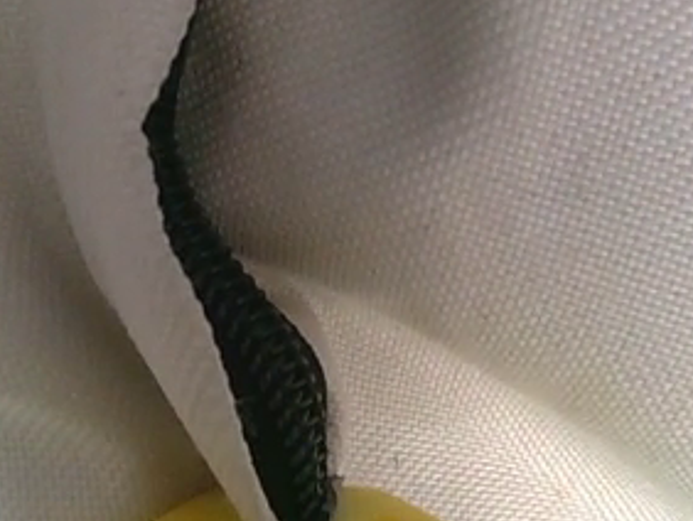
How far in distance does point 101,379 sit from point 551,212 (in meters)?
0.045

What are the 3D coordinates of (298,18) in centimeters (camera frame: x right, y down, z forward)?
(-0.5, -2.3, 8.9)

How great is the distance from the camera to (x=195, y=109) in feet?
0.309

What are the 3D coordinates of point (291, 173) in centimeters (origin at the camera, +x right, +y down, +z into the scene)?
(-0.5, -0.8, 9.3)

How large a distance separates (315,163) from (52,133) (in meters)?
0.025

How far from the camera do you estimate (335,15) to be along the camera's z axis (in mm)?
88

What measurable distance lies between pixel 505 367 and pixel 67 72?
52 millimetres

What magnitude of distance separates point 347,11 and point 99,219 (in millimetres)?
29

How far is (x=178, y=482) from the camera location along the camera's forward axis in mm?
93

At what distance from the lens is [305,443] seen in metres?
0.087

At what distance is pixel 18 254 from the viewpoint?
0.089 metres

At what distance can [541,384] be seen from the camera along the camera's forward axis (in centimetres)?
10.2

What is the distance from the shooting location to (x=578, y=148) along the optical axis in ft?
0.292

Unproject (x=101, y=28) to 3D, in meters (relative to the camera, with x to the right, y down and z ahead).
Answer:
(-0.021, -0.020, 0.082)

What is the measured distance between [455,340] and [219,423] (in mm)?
28

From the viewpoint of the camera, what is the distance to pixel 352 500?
0.089 m

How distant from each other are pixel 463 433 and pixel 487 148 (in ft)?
0.104

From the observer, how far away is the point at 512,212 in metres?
0.092
